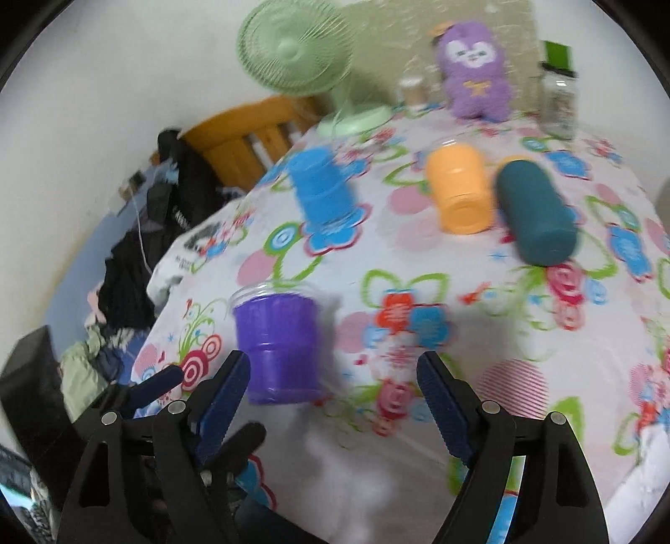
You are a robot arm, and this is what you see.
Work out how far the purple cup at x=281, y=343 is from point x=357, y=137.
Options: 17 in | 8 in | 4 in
17 in
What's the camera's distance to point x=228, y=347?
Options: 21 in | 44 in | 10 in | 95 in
10 in
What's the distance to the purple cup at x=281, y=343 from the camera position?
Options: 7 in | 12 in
7 in
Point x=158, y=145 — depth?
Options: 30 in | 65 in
30 in
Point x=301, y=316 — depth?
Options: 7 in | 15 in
7 in
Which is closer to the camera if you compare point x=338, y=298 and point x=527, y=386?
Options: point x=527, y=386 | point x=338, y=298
point x=527, y=386
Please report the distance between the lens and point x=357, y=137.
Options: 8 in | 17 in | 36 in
17 in
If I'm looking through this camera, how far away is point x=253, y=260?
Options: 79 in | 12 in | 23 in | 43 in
12 in
